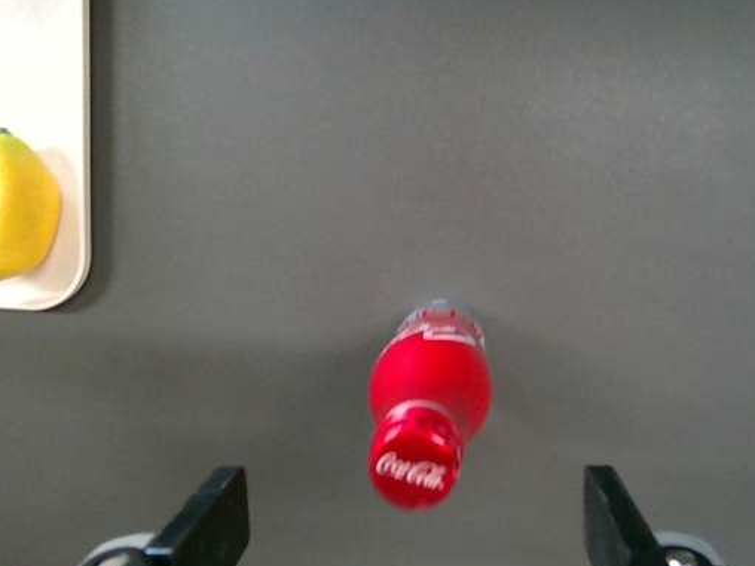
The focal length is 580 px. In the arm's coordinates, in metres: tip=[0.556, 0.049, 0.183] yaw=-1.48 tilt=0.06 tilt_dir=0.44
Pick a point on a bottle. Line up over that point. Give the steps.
Bottle: at (427, 404)
Spot straight below the gripper: (414, 453)
Error right in the picture ≈ 0.003 m
Error up in the picture ≈ 0.009 m
Picture right, in the arm's axes = (cos(yaw), sin(yaw)) = (cos(-1.48), sin(-1.48)) = (0.091, -0.996)
Picture up, in the arm's axes = (-sin(yaw), cos(yaw)) = (0.996, 0.091)
Move = error right × picture right + error up × picture up = 0.003 × (0.091, -0.996) + 0.009 × (0.996, 0.091) = (0.009, -0.002) m
Target = tip + move = (0.556, 0.049) + (0.009, -0.002) = (0.565, 0.047) m
Distance to move = √(0.009² + (-0.002)²) = 0.009 m
Lined up before moving (within 0.02 m)? 0.009 < 0.02, so yes
